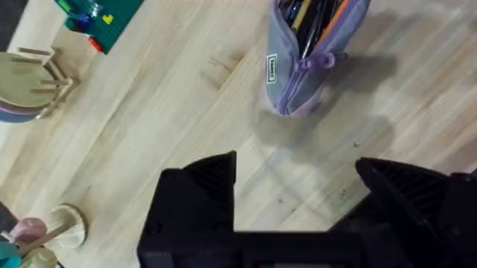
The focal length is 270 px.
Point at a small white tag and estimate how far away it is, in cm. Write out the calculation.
Position in the image: (272, 58)
Endpoints: (272, 54), (272, 83)
Span in the image = 83 - 54 = 29 px
Physical span ≈ 4.0 cm
Depth = focal length * physical span / span in the image = 270 * 4.0 / 29 = 37.2 cm
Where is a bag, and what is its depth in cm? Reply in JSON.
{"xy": [297, 75], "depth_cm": 33.1}
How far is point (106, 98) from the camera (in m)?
0.520
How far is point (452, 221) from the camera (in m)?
0.127
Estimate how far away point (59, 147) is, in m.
0.573
